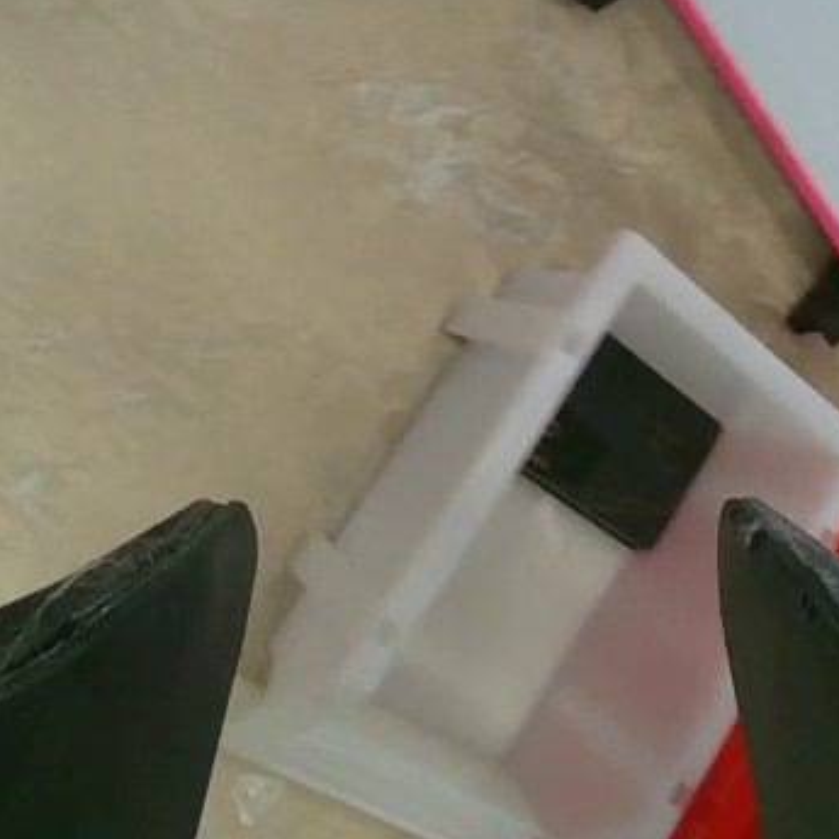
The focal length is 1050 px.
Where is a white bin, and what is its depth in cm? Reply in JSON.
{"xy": [502, 694], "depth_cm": 36.8}
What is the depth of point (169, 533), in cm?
12.4
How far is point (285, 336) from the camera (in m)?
0.321
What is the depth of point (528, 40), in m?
0.348
